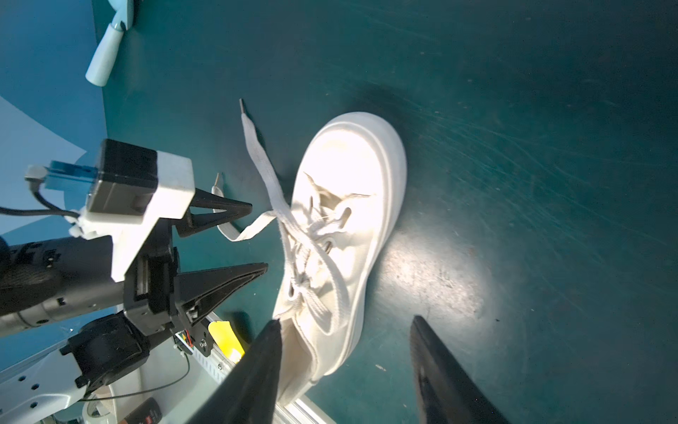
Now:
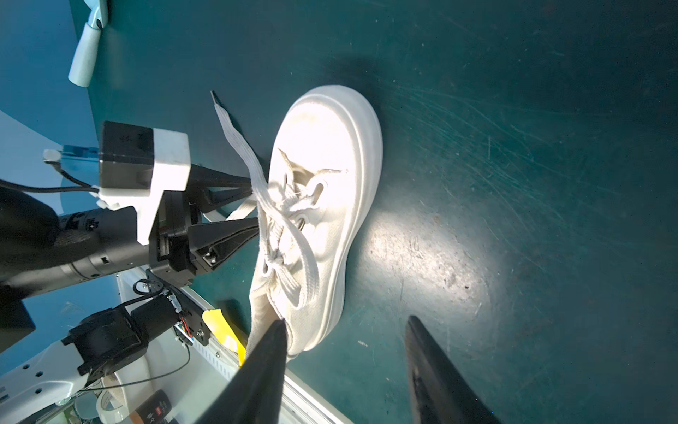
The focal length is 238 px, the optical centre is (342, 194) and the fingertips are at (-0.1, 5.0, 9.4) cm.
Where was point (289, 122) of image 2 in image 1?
[317, 147]
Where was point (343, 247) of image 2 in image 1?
[367, 270]
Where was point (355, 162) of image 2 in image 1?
[383, 187]
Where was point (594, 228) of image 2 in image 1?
[636, 273]
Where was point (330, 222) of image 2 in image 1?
[358, 246]
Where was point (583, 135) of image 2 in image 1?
[630, 183]
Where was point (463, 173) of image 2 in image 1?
[502, 208]
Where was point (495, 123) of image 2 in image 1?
[539, 162]
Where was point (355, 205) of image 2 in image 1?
[381, 229]
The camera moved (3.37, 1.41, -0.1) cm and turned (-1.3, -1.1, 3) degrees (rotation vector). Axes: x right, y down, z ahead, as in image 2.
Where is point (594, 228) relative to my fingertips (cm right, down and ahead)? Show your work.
Same point in image 1: (636, 273)
Lens distortion: small
Corrected for the turn = (636, 273) rotated by (1.3, 1.1, -3) degrees = (650, 253)
Parallax in x = 650 − 594 = 56 px
Pixels from centre = 650 − 342 = 308 px
Depth = (focal length × move right − pixels from centre × move ahead) / parallax = (238 × 3.37 − 308 × (-0.1)) / 56 = (802.06 − (-30.8)) / 56 = 832.86 / 56 = 14.9 cm
Right of the camera = (x − centre x) × depth / focal length = (594 − 342) × 14.9 / 238 = 15.8 cm
Down from the camera = (y − centre y) × depth / focal length = (228 − 194) × 14.9 / 238 = 2.1 cm
From the fingertips = (right, down, depth) − fingertips = (15.8, 2.1, 14.9) − (-0.1, 5.0, 9.4) = (15.9, -2.9, 5.5) cm
Between the fingers? no
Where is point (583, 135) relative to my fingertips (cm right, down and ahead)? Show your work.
Same point in image 1: (630, 183)
Lens distortion: small
Corrected for the turn = (630, 183) rotated by (1.3, 1.1, -3) degrees = (641, 162)
Parallax in x = 641 − 583 = 58 px
Pixels from centre = 641 − 342 = 299 px
Depth = (focal length × move right − pixels from centre × move ahead) / parallax = (238 × 3.37 − 299 × (-0.1)) / 58 = (802.06 − (-29.9)) / 58 = 831.96 / 58 = 14.3 cm
Right of the camera ≈ 14.5 cm
Down from the camera ≈ -3.2 cm
From the fingertips = (right, down, depth) − fingertips = (14.5, -3.2, 14.3) − (-0.1, 5.0, 9.4) = (14.6, -8.2, 4.9) cm
Between the fingers? no
